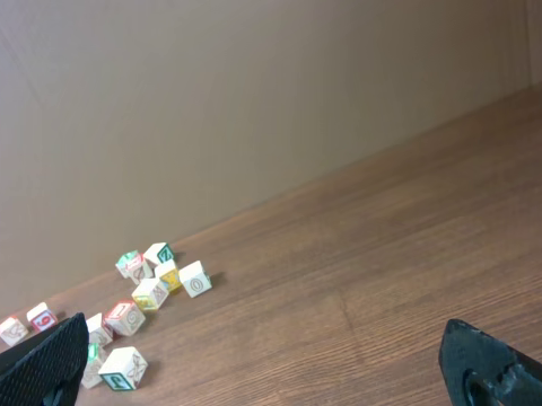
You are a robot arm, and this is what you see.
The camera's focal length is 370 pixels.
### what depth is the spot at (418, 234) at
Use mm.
The depth is 400 millimeters.

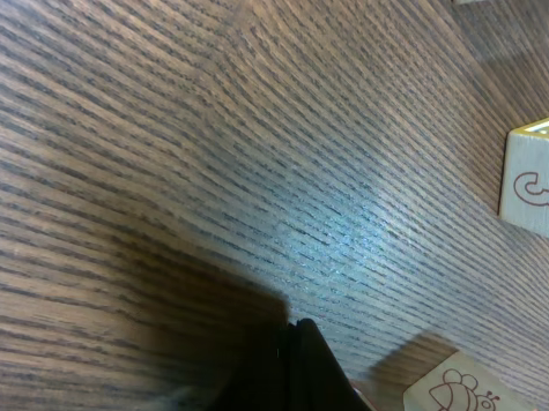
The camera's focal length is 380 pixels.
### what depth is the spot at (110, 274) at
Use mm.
The depth is 74 millimeters.

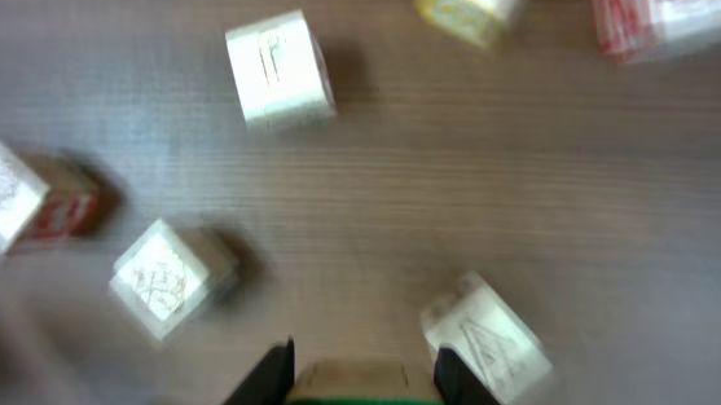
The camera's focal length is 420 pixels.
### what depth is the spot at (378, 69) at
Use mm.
The depth is 180 millimeters.

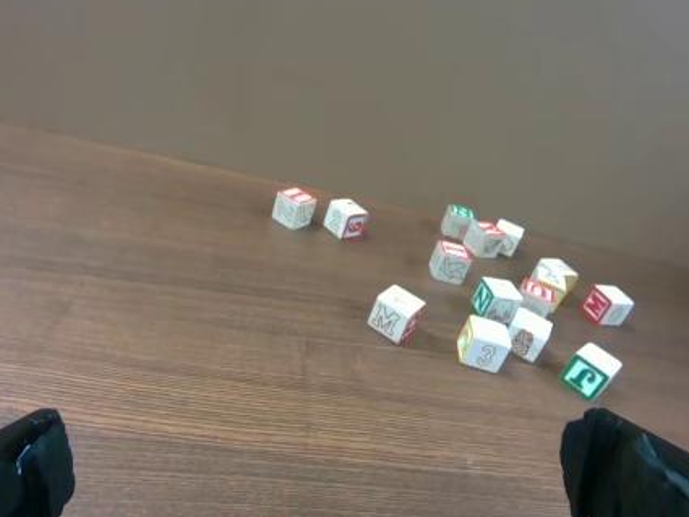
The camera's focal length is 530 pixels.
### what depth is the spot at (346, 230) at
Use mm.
The depth is 527 millimeters.

